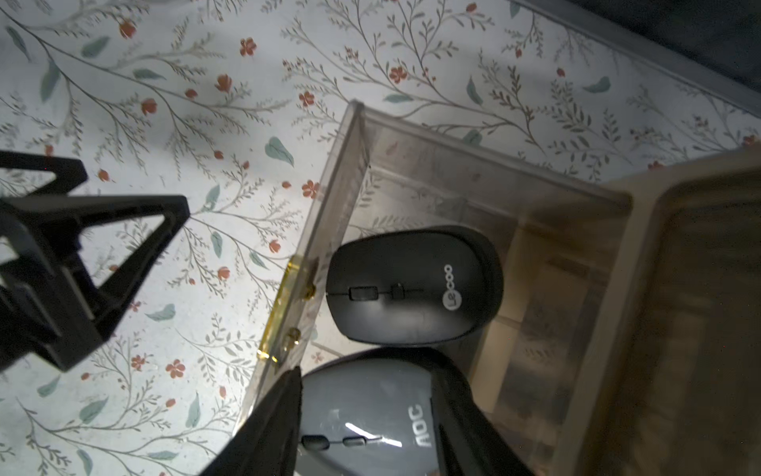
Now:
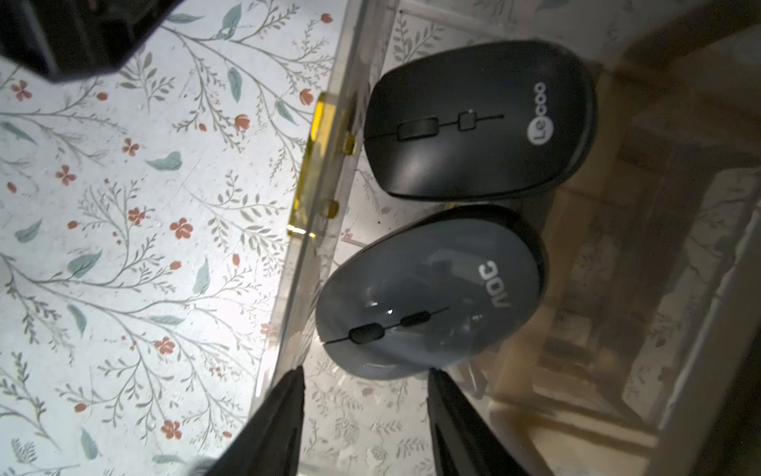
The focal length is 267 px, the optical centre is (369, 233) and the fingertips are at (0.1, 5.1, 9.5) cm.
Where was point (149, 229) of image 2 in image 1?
[148, 372]
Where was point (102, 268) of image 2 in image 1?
[108, 412]
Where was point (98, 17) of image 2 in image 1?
[93, 319]
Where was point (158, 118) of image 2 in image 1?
[156, 279]
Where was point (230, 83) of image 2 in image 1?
[212, 244]
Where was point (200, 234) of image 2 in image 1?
[191, 371]
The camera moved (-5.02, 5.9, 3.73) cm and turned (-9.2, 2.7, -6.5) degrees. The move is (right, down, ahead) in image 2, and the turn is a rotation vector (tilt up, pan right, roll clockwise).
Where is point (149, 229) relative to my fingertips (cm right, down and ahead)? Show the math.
Same point in image 1: (148, 372)
Lens distortion: small, but non-square pixels can throw off triangulation
Depth ≈ 21.3 cm
Right of the camera = (x − centre x) × depth ÷ focal length = (149 − 369) × 21.3 ÷ 267 = -17.6 cm
Down from the camera = (y − centre y) × depth ÷ focal length = (229 − 233) × 21.3 ÷ 267 = -0.3 cm
Offset = (right, down, depth) − fingertips = (-17.6, -0.3, 21.3) − (0.1, 5.1, 9.5) = (-17.7, -5.4, 11.8) cm
If I closed now, would that point be between the fingertips? no
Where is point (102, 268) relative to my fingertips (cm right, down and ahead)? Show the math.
Same point in image 1: (108, 412)
Lens distortion: small, but non-square pixels can throw off triangulation
Depth ≈ 21.5 cm
Right of the camera ≈ -21.5 cm
Down from the camera ≈ 2.6 cm
Offset = (right, down, depth) − fingertips = (-21.5, 2.6, 21.5) − (0.1, 5.1, 9.5) = (-21.6, -2.5, 12.0) cm
If I closed now, would that point be between the fingertips? no
